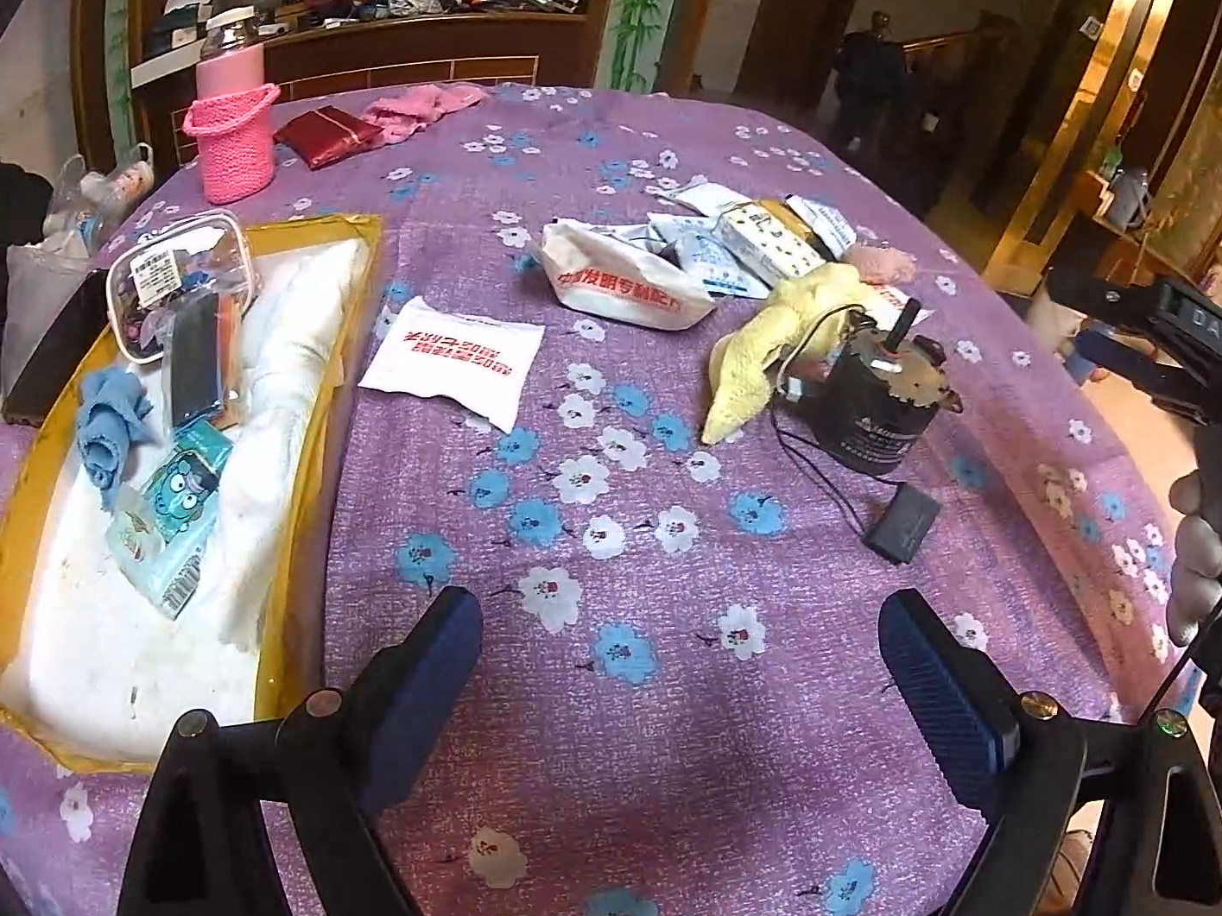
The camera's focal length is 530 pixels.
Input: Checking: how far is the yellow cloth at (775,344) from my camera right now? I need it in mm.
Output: 254 millimetres
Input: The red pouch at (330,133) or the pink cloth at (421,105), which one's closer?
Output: The red pouch
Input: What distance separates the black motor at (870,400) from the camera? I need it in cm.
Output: 23.8 centimetres
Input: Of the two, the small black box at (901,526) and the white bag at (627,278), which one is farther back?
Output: The white bag
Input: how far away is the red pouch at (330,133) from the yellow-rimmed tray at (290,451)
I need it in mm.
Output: 453 millimetres
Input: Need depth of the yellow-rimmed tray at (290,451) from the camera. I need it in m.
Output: 0.155 metres
